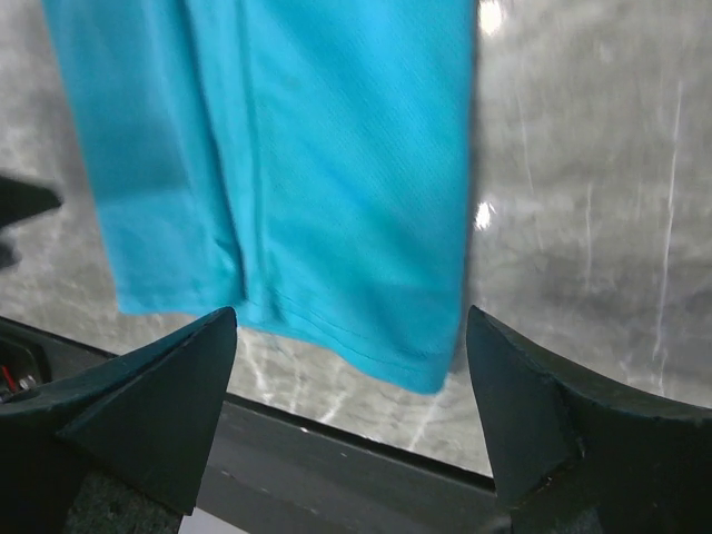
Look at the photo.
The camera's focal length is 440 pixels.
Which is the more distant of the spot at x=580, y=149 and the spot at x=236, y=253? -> The spot at x=236, y=253.
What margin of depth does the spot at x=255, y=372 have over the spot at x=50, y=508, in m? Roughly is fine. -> 0.19 m.
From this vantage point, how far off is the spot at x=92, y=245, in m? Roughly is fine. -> 0.30 m.
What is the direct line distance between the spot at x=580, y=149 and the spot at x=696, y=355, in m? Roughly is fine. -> 0.08 m.
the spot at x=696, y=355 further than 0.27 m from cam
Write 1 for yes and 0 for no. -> 0
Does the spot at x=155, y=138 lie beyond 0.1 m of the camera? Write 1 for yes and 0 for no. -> 1
